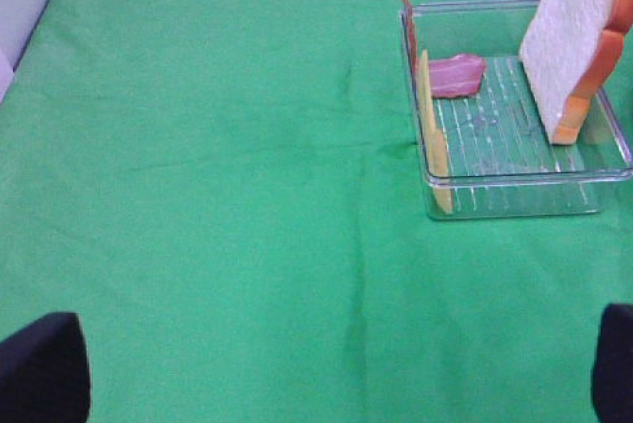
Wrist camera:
How far is the bread at x=572, y=39 displaced vertically from the end effector's aim, in the end effector frame? Use cm. Leave out the unit. Count up as positive. -> 0.9
Measure the sideways offset of the bread at x=572, y=39 from the jaws. Use cm. Leave out the unit. Count right as positive. -> 16.7
remaining gripper advance to the bread at x=572, y=39? Use cm. Leave out the unit. -> 34.9
